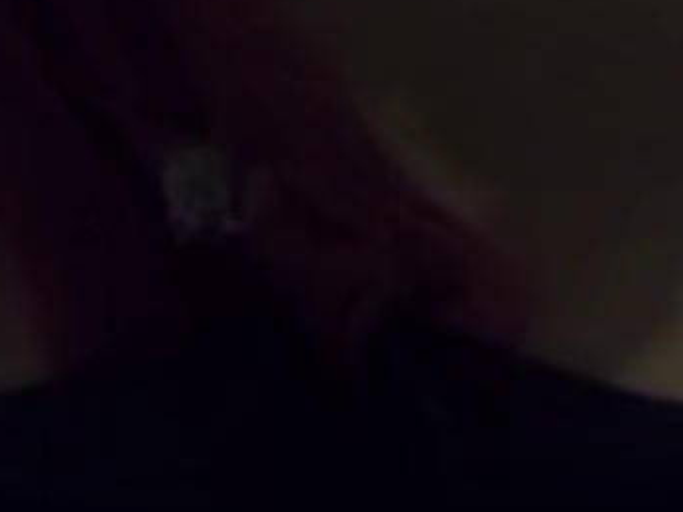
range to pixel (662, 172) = 34.5 cm
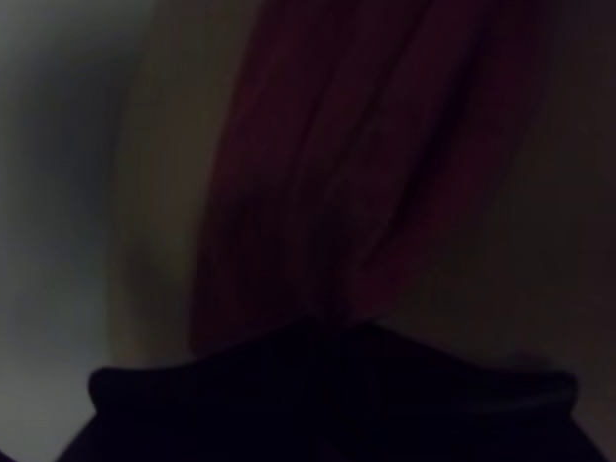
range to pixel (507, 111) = 8.7 cm
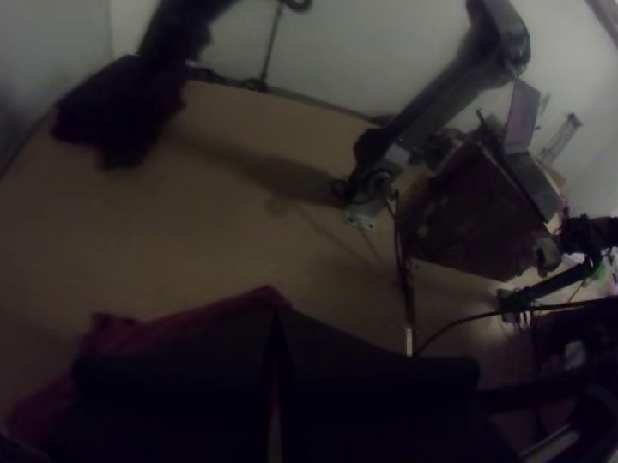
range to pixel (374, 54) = 101.0 cm
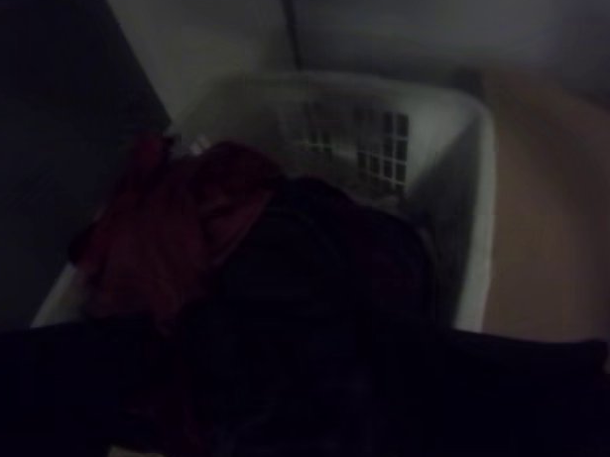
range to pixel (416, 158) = 45.6 cm
